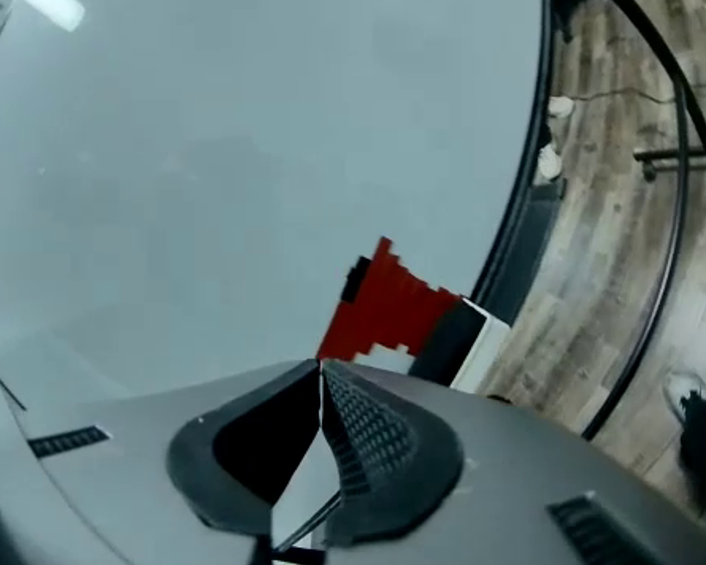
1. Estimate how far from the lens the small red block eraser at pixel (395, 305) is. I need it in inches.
approx. 7.1 inches
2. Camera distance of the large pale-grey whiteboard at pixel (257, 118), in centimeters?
approx. 12.8 centimeters
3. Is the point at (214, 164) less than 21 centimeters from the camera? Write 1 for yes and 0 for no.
1
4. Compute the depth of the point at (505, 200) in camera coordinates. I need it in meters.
approx. 0.169 meters
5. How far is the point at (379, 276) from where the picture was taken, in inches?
approx. 6.8 inches
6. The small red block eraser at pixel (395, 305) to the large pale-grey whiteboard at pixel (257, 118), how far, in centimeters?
approx. 16.5 centimeters
